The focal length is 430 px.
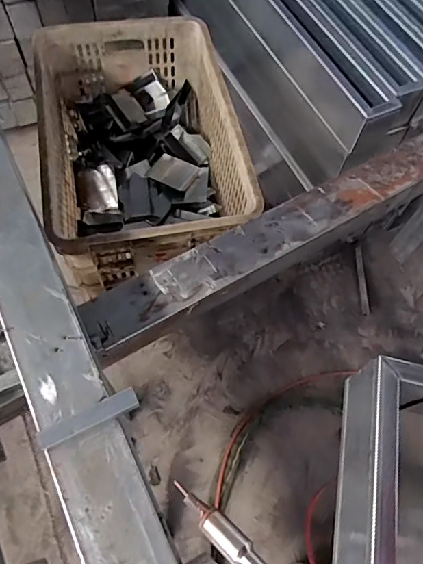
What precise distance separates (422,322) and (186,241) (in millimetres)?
948

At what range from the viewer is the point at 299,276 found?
1374 millimetres

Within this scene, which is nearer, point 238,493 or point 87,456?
point 87,456

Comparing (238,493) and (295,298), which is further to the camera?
(295,298)

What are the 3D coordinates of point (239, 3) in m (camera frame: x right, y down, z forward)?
(0.067, -0.668, 1.044)

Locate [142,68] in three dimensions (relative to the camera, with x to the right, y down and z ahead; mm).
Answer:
(-156, -478, 975)

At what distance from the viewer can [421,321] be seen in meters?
1.35

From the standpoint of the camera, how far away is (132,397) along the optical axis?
45.3cm

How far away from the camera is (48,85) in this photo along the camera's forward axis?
834 mm

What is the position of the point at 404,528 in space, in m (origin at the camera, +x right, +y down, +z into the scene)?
(0.466, 0.597, 1.051)

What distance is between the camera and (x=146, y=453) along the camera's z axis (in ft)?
3.70

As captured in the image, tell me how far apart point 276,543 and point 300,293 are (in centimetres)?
67.9

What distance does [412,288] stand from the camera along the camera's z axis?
1393mm

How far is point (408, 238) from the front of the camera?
1.33m

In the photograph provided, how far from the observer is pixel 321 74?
882mm

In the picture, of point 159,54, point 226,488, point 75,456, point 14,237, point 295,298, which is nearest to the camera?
point 75,456

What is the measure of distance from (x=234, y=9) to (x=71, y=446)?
1.07 metres

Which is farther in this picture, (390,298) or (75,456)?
(390,298)

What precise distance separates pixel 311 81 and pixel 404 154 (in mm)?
273

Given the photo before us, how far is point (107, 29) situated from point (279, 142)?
0.50 m

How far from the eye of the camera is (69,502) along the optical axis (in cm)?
42.5

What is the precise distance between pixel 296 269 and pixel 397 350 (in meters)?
0.38

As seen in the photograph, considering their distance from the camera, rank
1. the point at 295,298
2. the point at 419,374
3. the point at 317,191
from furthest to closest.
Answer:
1. the point at 295,298
2. the point at 317,191
3. the point at 419,374
